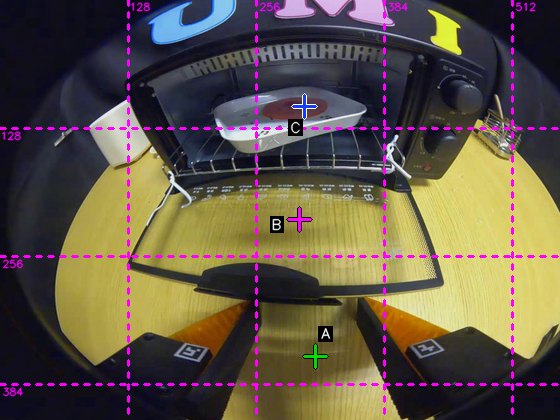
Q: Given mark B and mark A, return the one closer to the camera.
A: mark A
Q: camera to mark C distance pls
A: 21.0 centimeters
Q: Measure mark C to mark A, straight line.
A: 28.7 centimeters
